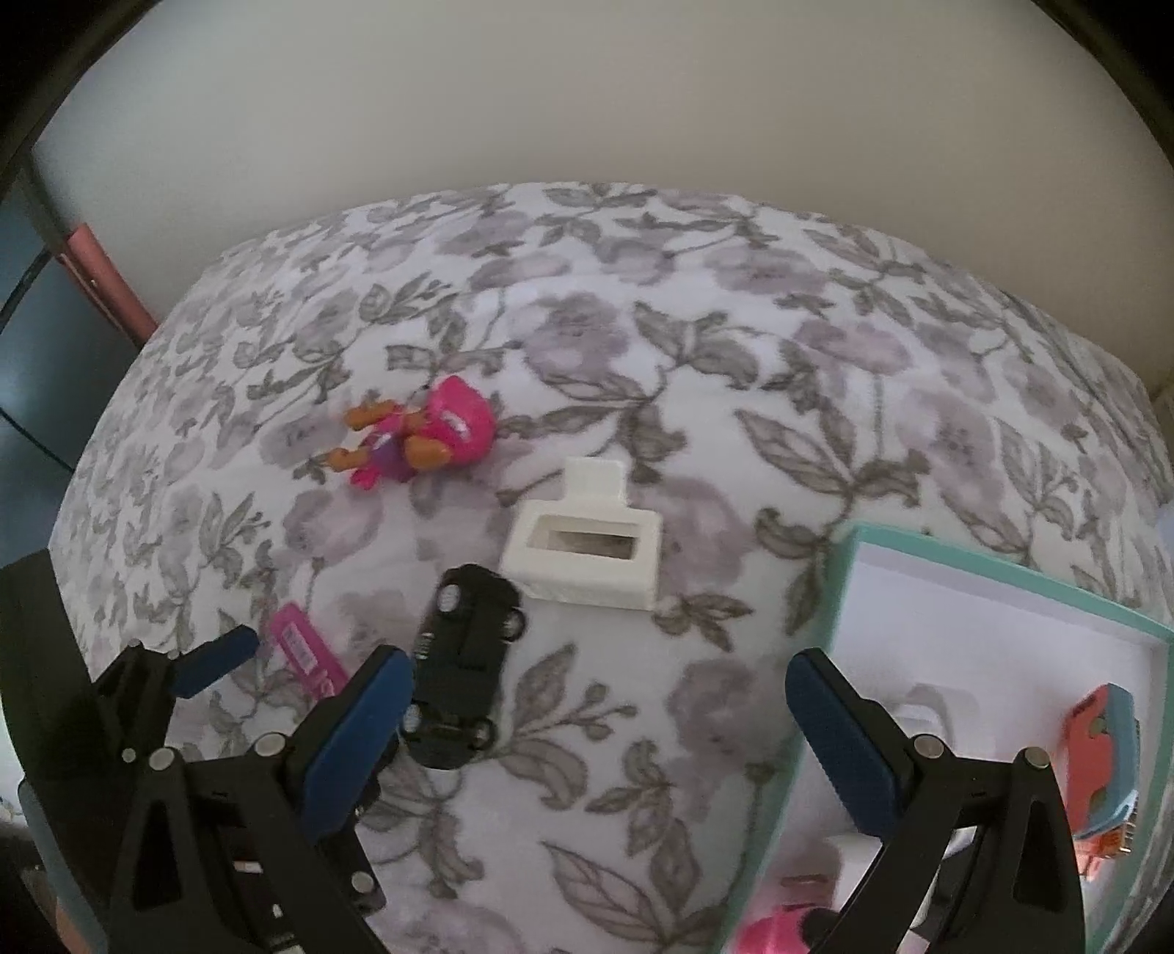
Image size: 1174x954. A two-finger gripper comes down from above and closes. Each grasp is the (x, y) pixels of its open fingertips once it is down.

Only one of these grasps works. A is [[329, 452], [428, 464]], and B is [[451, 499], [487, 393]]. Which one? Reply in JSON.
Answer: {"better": "B", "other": "finger_hits_object"}

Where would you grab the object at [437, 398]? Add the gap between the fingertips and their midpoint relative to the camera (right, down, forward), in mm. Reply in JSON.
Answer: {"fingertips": [[413, 520], [425, 385]], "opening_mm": 76, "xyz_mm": [-83, -33, 199]}

